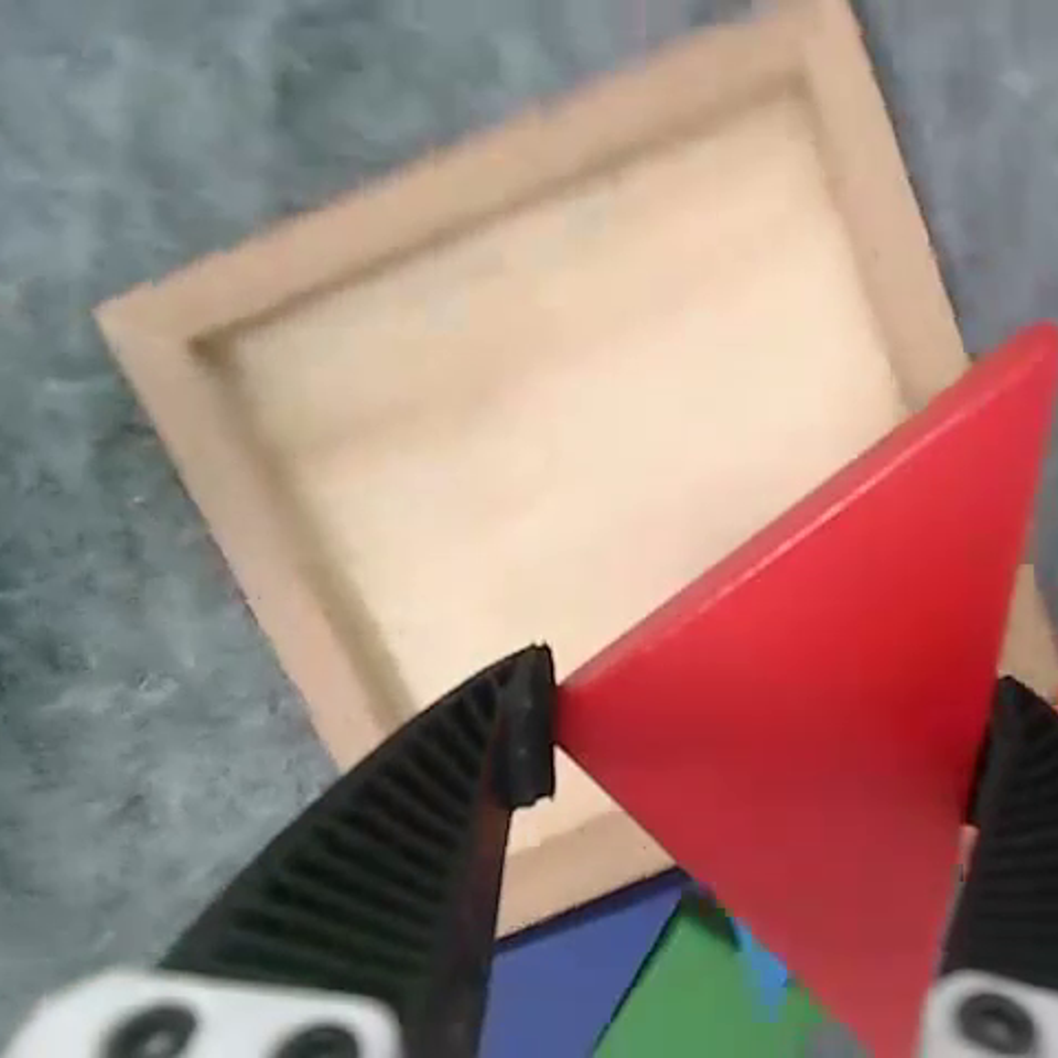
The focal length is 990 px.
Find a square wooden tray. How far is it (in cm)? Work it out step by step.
Pixel: (492, 397)
Opposite edges: (219, 540), (921, 221)
Span in the image = sqrt((921 - 219)^2 + (540 - 221)^2) = 771 px
True span ≈ 12.7 cm
Depth = focal length * true span / span in the image = 990 * 12.7 / 771 = 16.3 cm
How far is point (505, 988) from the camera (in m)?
0.184
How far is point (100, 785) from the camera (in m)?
0.177
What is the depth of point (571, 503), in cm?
17.4
